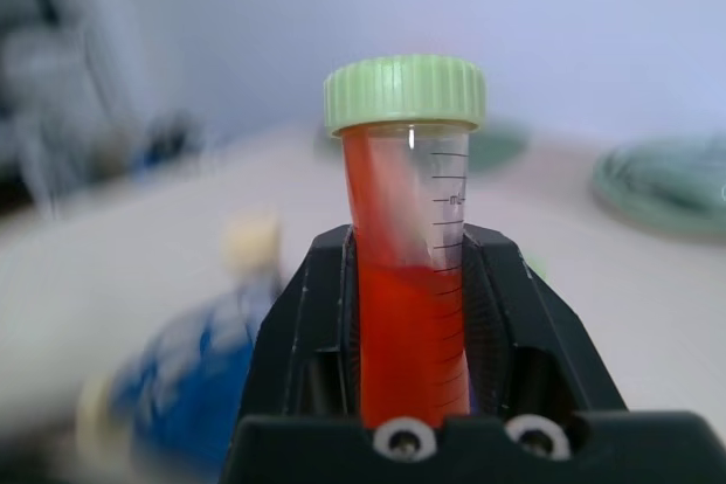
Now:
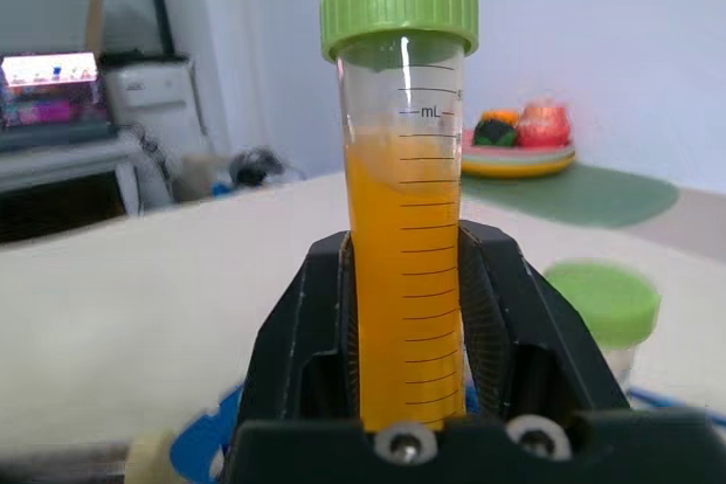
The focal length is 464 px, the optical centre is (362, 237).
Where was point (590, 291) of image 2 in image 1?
hidden
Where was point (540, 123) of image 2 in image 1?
hidden
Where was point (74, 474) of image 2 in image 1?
[39, 424]
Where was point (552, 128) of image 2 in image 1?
hidden
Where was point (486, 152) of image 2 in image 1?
hidden
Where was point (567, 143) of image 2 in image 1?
hidden
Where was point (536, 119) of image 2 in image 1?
hidden
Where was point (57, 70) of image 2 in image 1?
out of view
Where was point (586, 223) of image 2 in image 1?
hidden
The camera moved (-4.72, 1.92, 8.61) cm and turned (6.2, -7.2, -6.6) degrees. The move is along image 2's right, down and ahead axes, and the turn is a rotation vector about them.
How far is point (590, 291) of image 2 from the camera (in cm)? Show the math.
In image 1: hidden, so can't triangulate
Depth: about 13.4 cm
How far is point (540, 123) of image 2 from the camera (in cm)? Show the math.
In image 1: hidden, so can't triangulate
Depth: about 63.3 cm
